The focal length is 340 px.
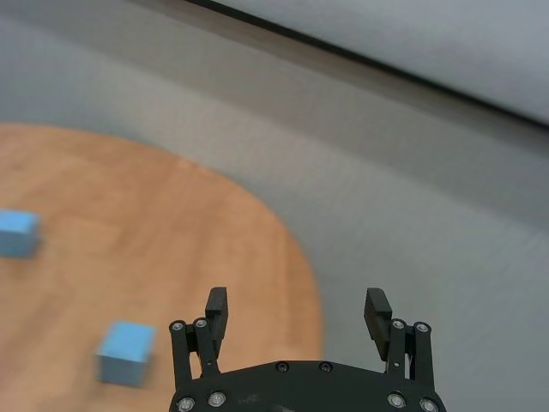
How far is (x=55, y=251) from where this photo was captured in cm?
33.2

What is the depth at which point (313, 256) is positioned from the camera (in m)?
0.612

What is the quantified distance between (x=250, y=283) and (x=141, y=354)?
0.502 ft

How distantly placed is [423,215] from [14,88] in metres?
0.766

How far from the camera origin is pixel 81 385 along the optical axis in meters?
0.236

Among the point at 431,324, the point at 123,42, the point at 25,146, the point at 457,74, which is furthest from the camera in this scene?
the point at 431,324

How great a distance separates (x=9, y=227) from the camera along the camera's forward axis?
11.75 inches

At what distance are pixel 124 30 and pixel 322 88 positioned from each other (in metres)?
0.326

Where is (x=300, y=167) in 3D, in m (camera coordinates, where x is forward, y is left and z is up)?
(0.549, -0.042, 0.065)

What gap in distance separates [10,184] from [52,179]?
4.4 centimetres

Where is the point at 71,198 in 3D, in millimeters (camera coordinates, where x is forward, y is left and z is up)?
(410, 248, 11)

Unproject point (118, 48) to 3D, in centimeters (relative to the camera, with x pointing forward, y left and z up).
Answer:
(54.5, 25.3, 25.9)

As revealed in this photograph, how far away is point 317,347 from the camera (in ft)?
1.059

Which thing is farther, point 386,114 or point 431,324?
point 431,324

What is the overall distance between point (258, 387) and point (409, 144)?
0.460m

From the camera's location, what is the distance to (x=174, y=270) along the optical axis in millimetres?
356

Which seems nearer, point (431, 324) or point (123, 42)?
point (123, 42)

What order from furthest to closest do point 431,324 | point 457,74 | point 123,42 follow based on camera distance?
point 431,324 → point 123,42 → point 457,74

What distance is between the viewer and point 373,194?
0.536 meters

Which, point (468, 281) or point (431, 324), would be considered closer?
point (468, 281)

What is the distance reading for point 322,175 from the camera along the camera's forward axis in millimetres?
546

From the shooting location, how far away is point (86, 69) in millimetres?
575

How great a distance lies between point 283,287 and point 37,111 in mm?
595
